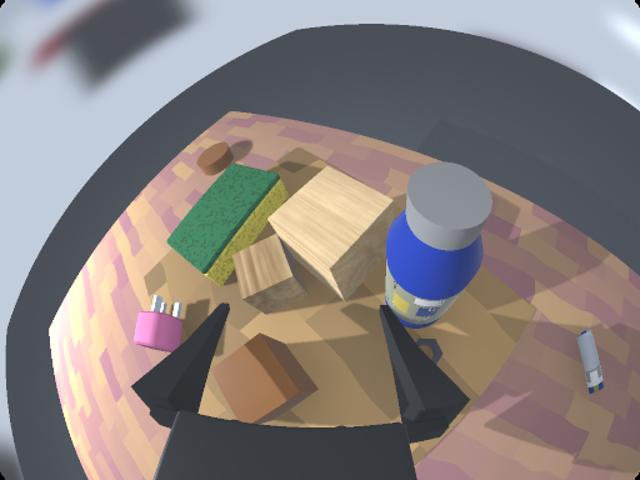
### Let me know the depth of the bottle at (435, 241). (in mm) Number only.
74

### Which is nearer to us in this shot, the spot at (558, 124) or the cube at (269, 275)?
cube at (269, 275)

### With the spot at (171, 243) as zero, what's the depth of the cap at (215, 159)? (in mm) Number only.
86

### Which object has the greater depth, the plug at (159, 326) or the nut at (434, 345)?
plug

### From the camera's viewpoint, is the spot at (198, 126) closer in than the block at (263, 380)?
no

### What's the camera depth reading for the sponge at (228, 219)? (in mm) Number only.
202

### Which of the spot at (321, 123) and the spot at (320, 183) is at the greater distance from the camera?
spot at (321, 123)

